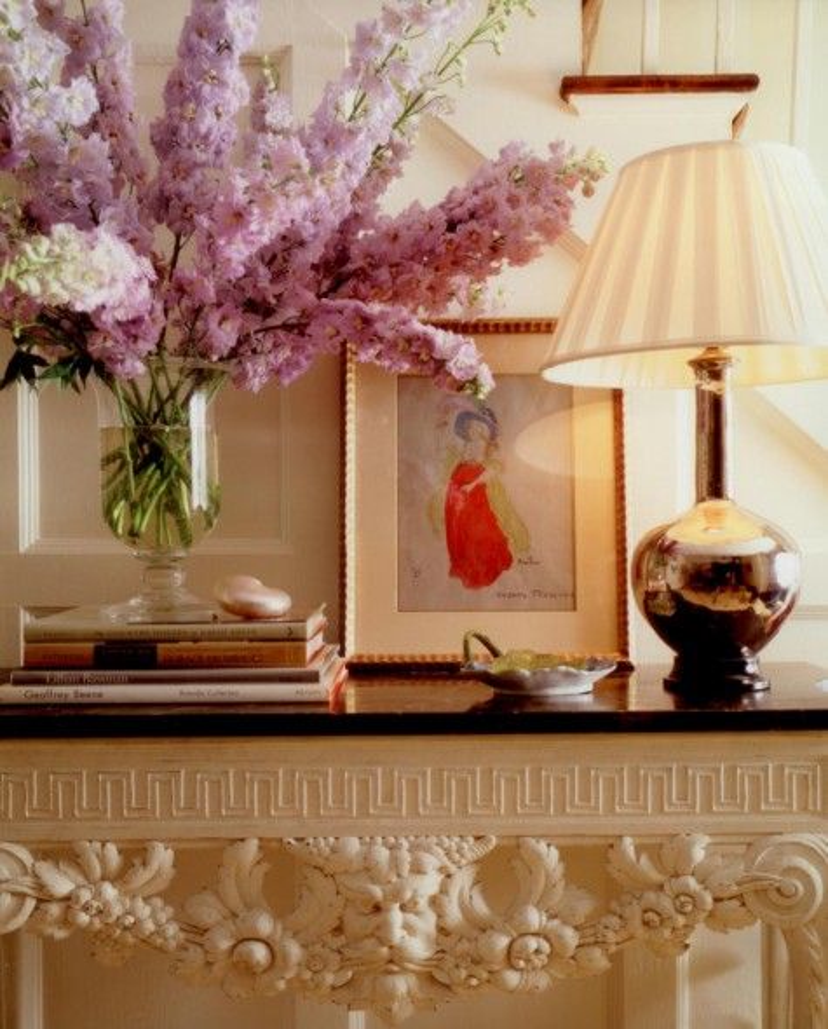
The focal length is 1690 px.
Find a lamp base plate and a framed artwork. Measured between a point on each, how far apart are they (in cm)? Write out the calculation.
Lamp base plate: pixel (715, 677), depth ~ 167.7 cm
Framed artwork: pixel (481, 508), depth ~ 194.0 cm
Offset across the image ~ 27.7 cm
Depth offset = 194.0 - 167.7 = 26.3 cm
Total distance = sqrt(offset across the image**2 + depth offset**2) = sqrt(27.7**2 + 26.3**2) = 38.2 cm
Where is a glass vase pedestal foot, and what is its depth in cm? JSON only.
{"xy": [162, 597], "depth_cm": 170.6}
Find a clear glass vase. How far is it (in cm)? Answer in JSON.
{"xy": [159, 480], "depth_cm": 168.8}
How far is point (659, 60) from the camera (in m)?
2.022
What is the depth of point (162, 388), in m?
1.754
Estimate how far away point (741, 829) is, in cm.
161.5
